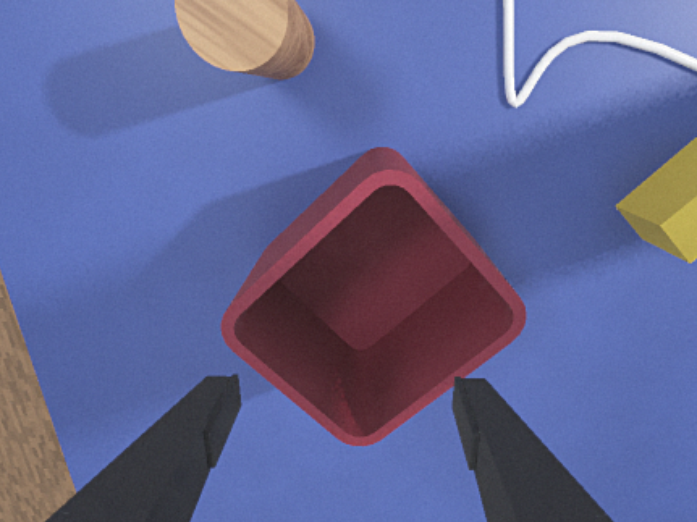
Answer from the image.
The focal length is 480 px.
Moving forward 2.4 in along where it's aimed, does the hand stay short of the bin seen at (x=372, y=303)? yes
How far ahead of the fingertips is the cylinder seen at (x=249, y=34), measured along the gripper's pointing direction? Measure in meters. 0.048 m
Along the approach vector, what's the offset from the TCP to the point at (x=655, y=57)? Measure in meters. 0.134 m
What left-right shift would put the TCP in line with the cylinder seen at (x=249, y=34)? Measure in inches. 1.1 in to the left
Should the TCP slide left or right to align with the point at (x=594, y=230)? right
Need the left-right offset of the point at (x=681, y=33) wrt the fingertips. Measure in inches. 5.8 in to the right
